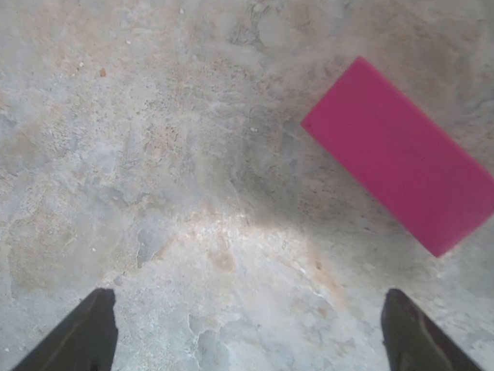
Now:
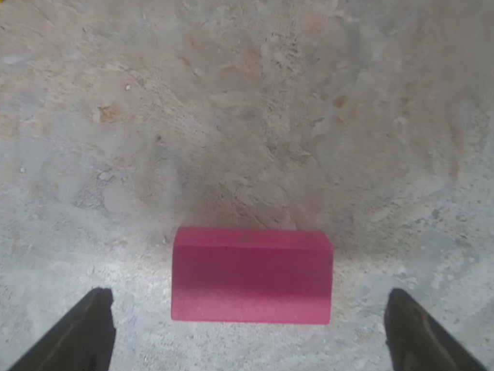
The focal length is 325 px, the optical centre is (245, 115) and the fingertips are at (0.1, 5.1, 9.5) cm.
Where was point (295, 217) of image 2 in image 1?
out of view
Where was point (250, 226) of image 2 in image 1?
[432, 50]
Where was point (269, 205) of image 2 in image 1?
[459, 19]
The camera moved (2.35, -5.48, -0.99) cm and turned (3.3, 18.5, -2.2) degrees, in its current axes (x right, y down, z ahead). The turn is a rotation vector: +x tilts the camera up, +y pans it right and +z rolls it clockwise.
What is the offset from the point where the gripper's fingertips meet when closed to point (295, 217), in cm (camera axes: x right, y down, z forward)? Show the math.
In image 1: out of view, so can't triangulate
Depth by eye ~ 13.5 cm
Right of the camera ~ 2.1 cm
Down from the camera ~ 3.9 cm
From the fingertips = (right, down, depth) - fingertips = (2.1, 3.9, 13.5) - (0.1, 5.1, 9.5) = (2.0, -1.2, 4.0) cm
Between the fingers? no
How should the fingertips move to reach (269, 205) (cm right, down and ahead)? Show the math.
In image 1: (459, 19)
Lens distortion: small, but non-square pixels can throw off triangulation
Depth by eye ~ 13.4 cm
Right of the camera ~ 1.0 cm
Down from the camera ~ 3.4 cm
From the fingertips = (right, down, depth) - fingertips = (1.0, 3.4, 13.4) - (0.1, 5.1, 9.5) = (0.9, -1.7, 3.9) cm
Between the fingers? no
